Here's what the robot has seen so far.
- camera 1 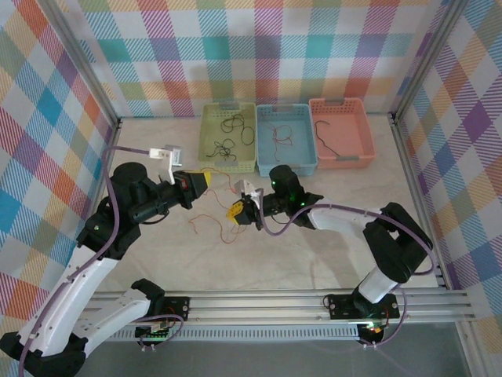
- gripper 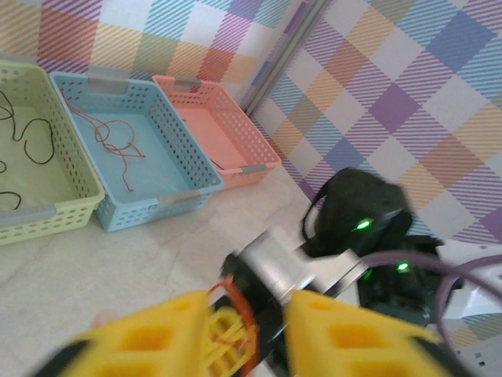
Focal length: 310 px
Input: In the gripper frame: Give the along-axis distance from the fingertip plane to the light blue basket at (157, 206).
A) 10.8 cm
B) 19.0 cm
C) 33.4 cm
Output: C
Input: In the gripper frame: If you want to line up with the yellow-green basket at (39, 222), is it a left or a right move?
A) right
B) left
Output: B
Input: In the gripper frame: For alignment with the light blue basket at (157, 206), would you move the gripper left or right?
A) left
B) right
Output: A
